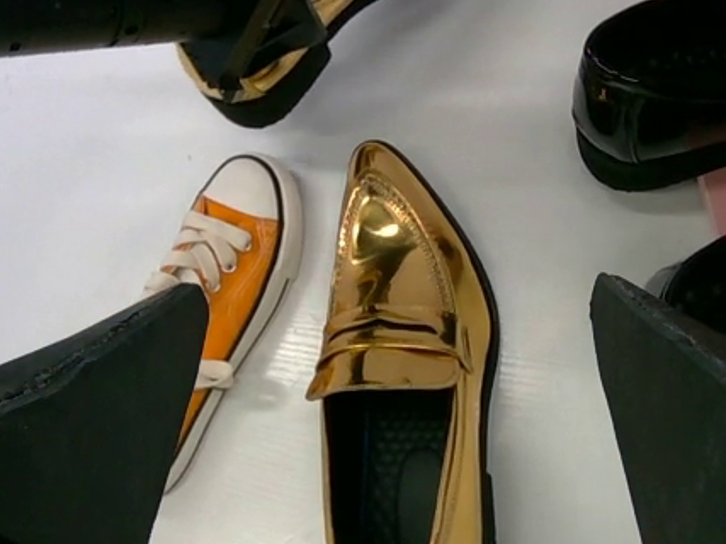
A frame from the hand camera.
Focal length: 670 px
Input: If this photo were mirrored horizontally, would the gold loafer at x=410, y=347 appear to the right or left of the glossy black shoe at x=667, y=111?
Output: right
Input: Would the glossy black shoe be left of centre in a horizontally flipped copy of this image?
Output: yes
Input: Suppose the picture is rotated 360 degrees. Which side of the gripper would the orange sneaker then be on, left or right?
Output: left
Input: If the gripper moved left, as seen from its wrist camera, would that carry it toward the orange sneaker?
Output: yes
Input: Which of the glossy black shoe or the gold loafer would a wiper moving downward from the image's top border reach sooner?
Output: the glossy black shoe
